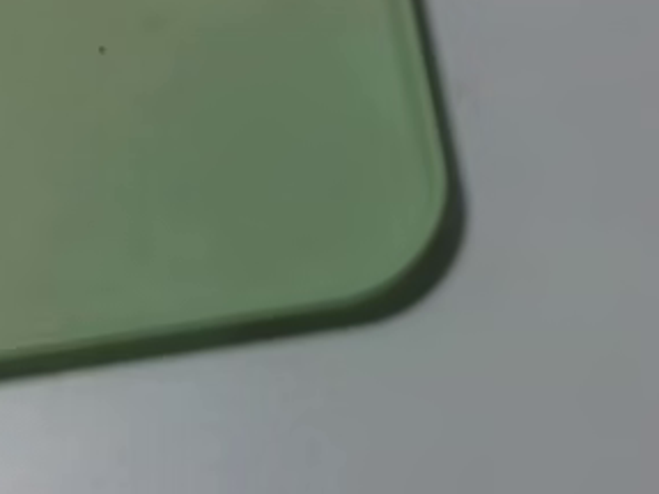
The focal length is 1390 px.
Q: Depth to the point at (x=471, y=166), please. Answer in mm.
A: 374 millimeters.
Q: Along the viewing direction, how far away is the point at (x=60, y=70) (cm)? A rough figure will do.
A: 39 centimeters.
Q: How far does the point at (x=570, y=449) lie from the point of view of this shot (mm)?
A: 347 millimeters.
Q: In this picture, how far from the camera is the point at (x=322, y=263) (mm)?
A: 364 millimeters.
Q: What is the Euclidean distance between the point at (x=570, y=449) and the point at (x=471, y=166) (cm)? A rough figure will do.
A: 8 centimeters.
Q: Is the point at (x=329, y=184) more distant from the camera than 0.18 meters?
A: Yes.
